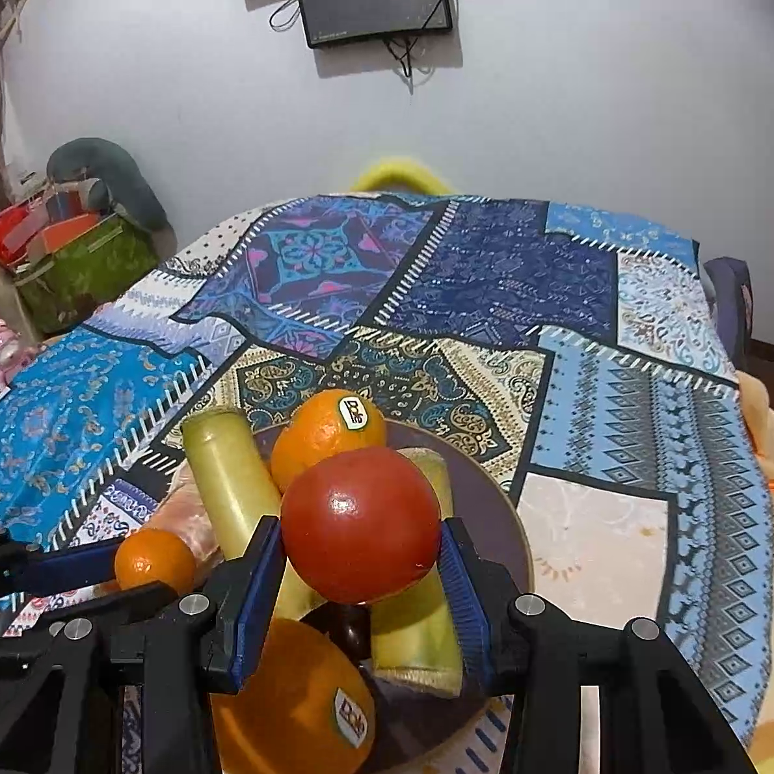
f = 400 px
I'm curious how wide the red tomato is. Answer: Approximately 1.8 inches.
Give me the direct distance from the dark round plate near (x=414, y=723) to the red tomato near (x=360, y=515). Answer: Estimated: 3.8 inches.
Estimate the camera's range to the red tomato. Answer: 4.1 inches, roughly.
